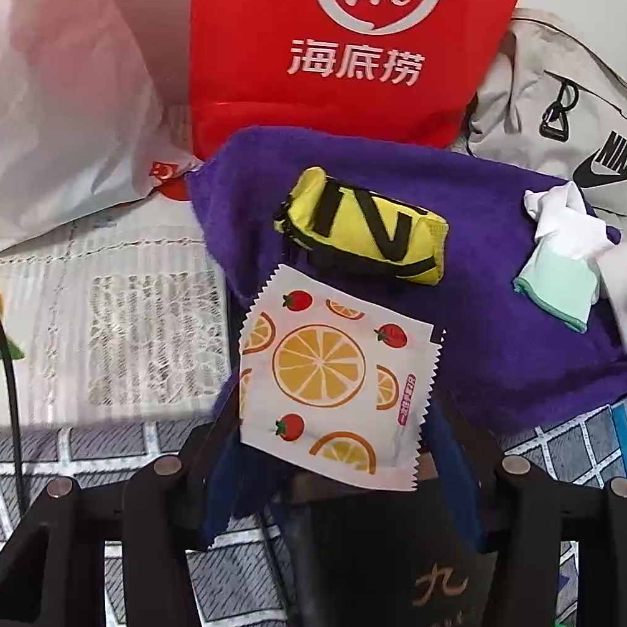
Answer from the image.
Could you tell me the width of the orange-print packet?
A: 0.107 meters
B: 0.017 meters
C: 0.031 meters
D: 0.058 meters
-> D
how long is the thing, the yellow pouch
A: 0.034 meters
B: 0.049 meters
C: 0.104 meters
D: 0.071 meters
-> C
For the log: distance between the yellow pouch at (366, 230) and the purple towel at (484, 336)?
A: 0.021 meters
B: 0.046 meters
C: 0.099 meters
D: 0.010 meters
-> C
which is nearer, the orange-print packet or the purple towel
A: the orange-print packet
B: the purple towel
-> A
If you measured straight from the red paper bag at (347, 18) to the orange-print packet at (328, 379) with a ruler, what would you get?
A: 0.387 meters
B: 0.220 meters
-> B
